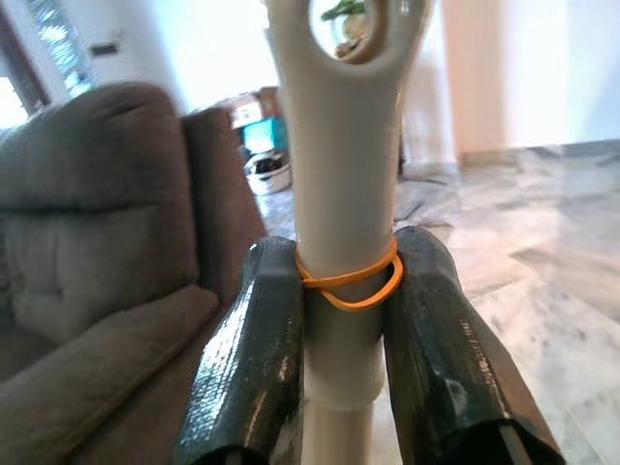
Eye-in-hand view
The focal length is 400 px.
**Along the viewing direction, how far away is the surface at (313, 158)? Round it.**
7 cm

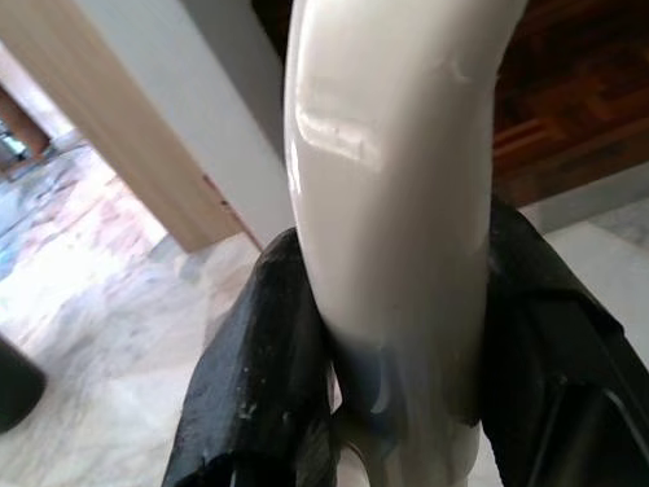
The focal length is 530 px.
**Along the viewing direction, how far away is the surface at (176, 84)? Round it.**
88 cm

